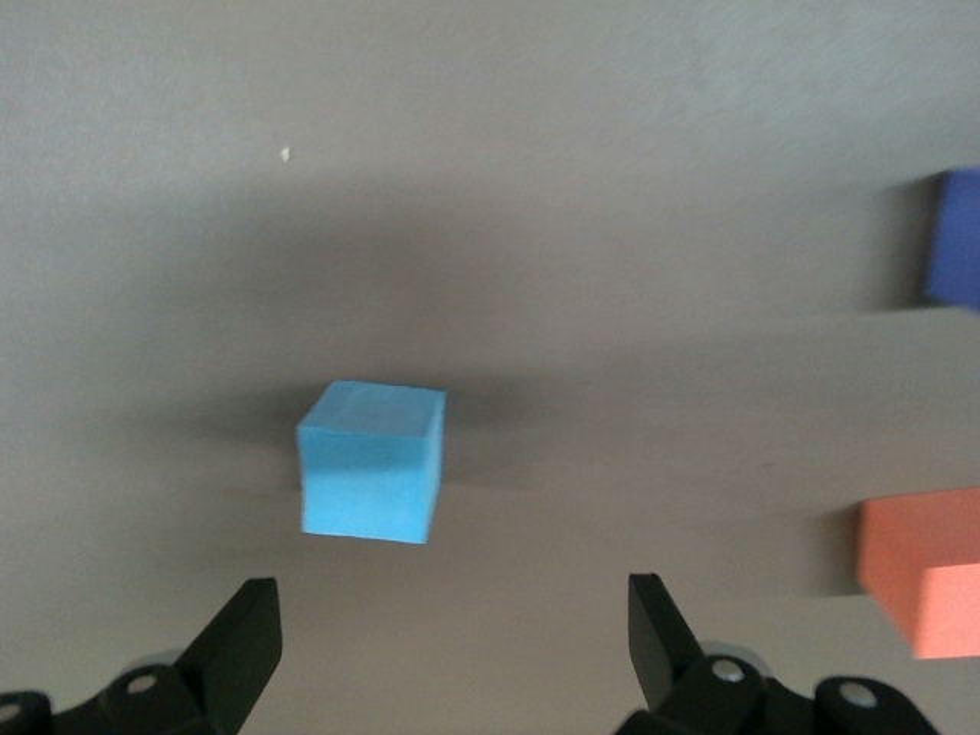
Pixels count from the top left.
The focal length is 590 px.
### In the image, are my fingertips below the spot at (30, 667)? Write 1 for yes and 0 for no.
0

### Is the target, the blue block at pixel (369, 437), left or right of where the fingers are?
left

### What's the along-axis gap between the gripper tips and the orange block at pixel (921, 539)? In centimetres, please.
13cm

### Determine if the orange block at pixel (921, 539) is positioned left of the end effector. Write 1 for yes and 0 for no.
0

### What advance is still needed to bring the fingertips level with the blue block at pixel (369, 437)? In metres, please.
0.10m

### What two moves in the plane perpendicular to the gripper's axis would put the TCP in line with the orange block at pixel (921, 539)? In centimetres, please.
right 23cm and down 4cm

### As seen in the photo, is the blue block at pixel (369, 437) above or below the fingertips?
above

